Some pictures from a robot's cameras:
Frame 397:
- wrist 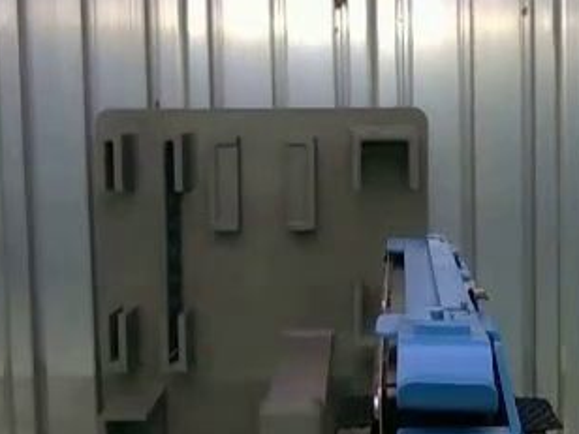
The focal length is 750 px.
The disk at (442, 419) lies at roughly 13.2cm from the camera.
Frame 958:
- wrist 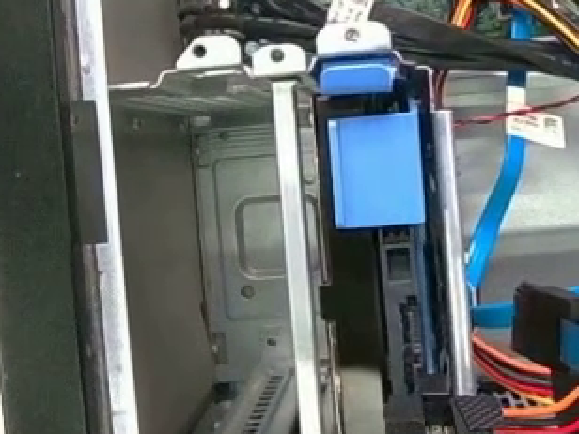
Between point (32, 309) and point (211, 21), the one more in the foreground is point (32, 309).
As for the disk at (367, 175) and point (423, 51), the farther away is point (423, 51).
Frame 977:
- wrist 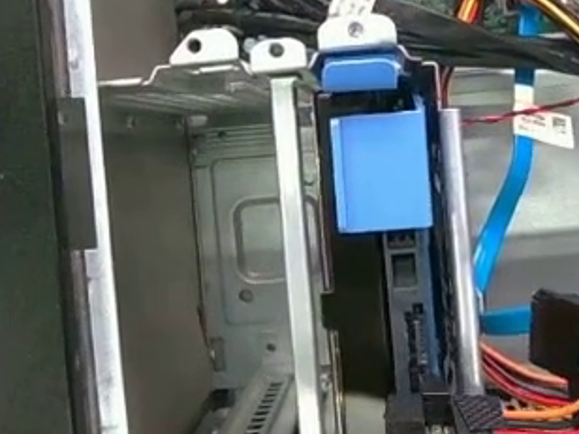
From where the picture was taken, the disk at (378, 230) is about 16.8cm away.
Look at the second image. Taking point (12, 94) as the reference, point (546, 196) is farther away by 15.5cm.
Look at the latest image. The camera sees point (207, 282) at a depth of 33.1cm.
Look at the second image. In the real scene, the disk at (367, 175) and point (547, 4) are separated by 13.0cm, point to point.
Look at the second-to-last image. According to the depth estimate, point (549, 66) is 25.0cm from the camera.
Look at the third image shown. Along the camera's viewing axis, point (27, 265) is 16.1cm out.
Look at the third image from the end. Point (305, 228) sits 46.9cm from the camera.
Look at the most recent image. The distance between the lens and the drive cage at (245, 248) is 32.9cm.
